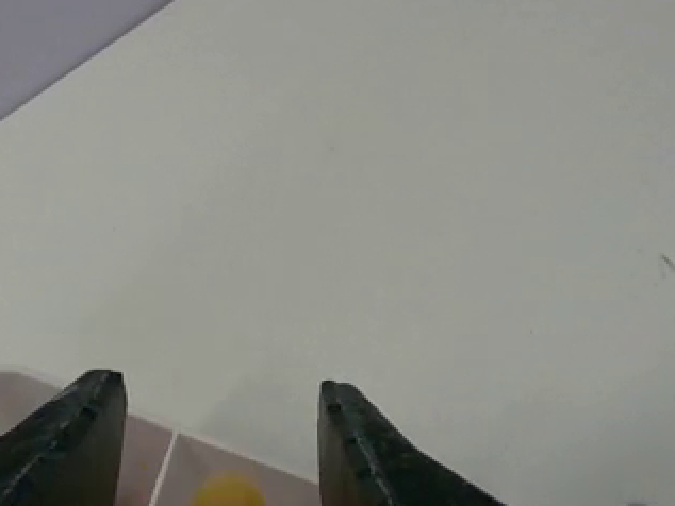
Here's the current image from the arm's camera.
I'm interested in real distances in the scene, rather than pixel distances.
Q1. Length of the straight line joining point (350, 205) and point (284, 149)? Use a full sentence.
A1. The vector from point (350, 205) to point (284, 149) has a length of 4.8 centimetres.

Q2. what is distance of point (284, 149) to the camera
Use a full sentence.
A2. In this image, the depth of point (284, 149) is roughly 41.3 centimetres.

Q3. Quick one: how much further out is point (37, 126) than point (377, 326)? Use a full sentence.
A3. Relative to the camera, point (37, 126) is deeper than point (377, 326) by 7.4 centimetres.

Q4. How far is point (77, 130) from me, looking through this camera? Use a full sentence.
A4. The distance from the camera to point (77, 130) comes out to 42.7 centimetres.

